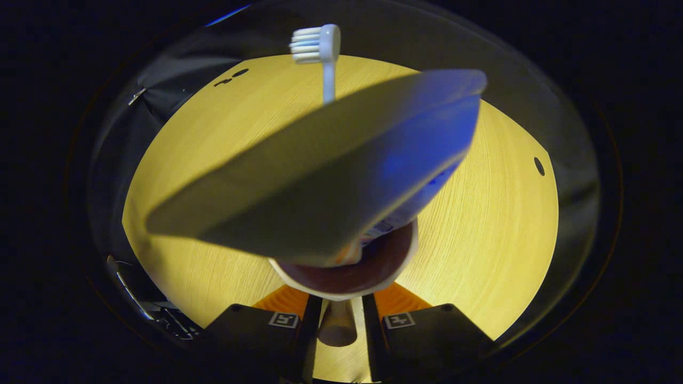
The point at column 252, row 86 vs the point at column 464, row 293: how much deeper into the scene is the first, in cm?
11.8
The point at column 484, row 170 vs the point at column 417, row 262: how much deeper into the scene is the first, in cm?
2.6
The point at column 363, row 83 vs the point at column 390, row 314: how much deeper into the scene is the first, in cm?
17.5
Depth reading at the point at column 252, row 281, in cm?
15.6
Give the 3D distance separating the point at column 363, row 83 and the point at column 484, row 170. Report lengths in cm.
25.7
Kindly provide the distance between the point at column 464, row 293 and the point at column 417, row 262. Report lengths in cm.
9.5
